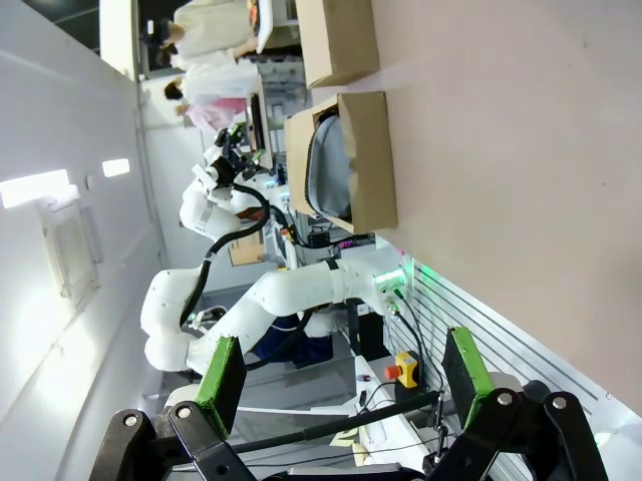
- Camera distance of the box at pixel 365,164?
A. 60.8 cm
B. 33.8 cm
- A.
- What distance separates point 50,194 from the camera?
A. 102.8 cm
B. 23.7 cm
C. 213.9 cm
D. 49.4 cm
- C.
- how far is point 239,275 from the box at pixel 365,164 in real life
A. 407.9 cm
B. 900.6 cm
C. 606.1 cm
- A.
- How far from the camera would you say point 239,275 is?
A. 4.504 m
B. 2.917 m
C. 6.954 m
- A.
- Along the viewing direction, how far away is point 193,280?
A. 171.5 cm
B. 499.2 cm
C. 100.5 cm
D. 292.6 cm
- C.
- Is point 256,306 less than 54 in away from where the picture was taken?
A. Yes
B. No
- A.
